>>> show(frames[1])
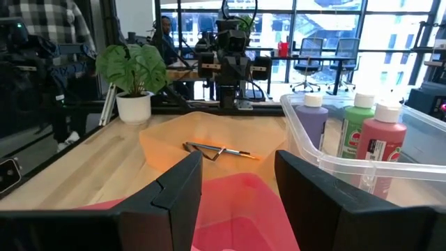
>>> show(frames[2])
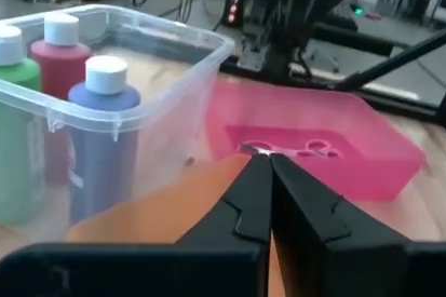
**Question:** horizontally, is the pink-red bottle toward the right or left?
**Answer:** left

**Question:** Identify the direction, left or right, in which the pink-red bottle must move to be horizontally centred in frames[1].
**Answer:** left

